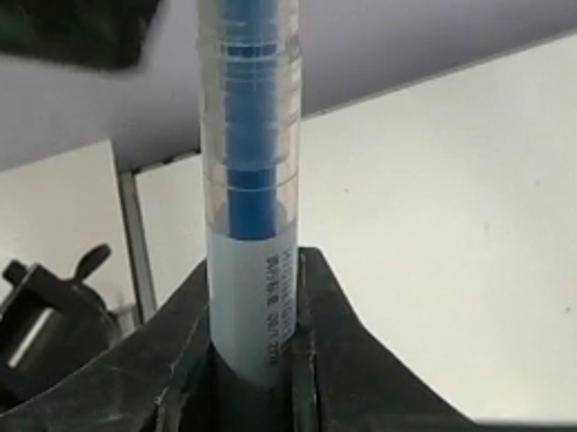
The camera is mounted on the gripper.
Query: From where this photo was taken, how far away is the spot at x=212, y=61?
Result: 0.083 metres
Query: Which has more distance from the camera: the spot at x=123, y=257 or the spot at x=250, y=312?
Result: the spot at x=123, y=257
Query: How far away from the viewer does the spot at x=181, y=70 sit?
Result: 0.754 metres
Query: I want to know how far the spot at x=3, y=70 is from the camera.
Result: 0.714 metres
